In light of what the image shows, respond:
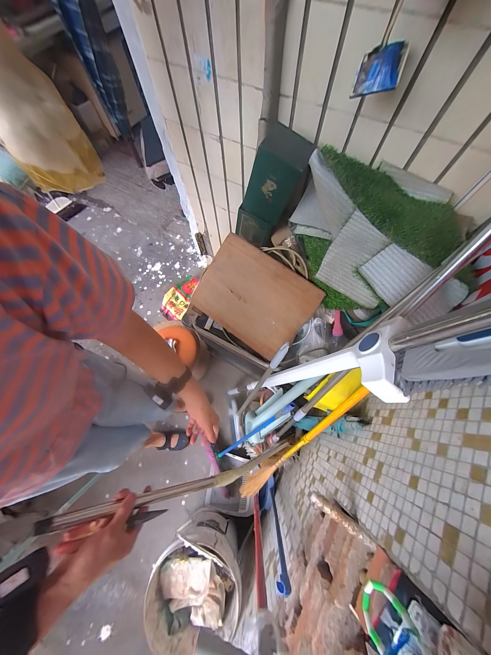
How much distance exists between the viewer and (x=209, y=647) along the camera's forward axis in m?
0.32

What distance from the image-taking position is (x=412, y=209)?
1.730ft

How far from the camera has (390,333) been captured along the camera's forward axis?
35.8cm

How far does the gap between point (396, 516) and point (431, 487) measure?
0.304 ft

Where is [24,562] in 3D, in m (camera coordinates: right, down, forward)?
(-0.290, 0.309, 0.280)

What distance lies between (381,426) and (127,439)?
31.78 inches

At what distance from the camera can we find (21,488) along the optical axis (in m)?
0.36

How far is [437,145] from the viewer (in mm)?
506

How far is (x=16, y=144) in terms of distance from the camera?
54.0 cm

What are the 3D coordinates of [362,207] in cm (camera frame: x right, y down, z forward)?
(27.9, -28.6, 50.9)

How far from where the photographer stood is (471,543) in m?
0.26

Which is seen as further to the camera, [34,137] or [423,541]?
[34,137]

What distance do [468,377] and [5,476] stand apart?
0.56m

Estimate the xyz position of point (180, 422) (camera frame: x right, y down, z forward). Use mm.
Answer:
(-377, 550, 1233)

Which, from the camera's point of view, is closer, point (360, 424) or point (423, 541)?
point (423, 541)

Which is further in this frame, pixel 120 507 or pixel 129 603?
pixel 129 603

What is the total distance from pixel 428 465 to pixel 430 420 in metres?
0.09

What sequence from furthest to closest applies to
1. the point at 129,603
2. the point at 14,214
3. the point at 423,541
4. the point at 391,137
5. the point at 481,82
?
1. the point at 129,603
2. the point at 391,137
3. the point at 481,82
4. the point at 423,541
5. the point at 14,214

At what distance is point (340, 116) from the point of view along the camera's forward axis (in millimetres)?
548

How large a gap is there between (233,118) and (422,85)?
0.49 m

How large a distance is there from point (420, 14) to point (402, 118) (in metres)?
0.15

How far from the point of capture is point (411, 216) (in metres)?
0.51

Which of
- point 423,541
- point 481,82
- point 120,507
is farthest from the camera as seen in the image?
point 481,82
